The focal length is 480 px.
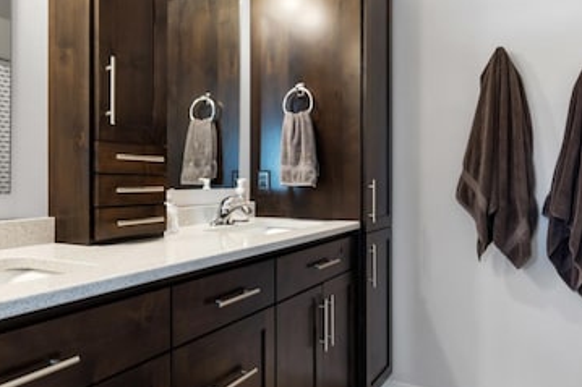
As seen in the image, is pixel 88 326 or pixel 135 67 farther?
pixel 135 67

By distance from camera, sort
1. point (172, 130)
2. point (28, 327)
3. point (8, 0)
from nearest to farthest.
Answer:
1. point (28, 327)
2. point (8, 0)
3. point (172, 130)

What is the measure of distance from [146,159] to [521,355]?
199cm

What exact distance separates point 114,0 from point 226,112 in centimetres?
93

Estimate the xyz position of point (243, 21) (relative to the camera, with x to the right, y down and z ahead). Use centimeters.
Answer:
(-25, -88, 245)

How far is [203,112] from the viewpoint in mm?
2195

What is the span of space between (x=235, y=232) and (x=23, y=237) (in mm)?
810

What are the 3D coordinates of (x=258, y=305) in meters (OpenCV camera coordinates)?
(-0.10, 0.34, 1.46)

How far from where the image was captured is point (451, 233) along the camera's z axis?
2529 millimetres

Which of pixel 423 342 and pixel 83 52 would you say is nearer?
pixel 83 52

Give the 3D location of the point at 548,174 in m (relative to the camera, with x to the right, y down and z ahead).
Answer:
(1.19, -0.09, 2.31)

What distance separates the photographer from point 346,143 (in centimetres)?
227

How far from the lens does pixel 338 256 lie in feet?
6.72

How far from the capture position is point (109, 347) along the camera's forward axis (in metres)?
0.95

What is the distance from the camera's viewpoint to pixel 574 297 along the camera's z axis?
7.50ft

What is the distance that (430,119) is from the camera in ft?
8.40

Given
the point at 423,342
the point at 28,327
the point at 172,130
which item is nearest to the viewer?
the point at 28,327

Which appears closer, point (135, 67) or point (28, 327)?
point (28, 327)

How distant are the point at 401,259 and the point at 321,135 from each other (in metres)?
0.84

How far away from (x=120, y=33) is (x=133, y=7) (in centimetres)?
11

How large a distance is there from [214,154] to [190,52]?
473 millimetres

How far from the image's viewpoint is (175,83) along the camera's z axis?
2.06 metres

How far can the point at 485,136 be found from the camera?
7.57 ft
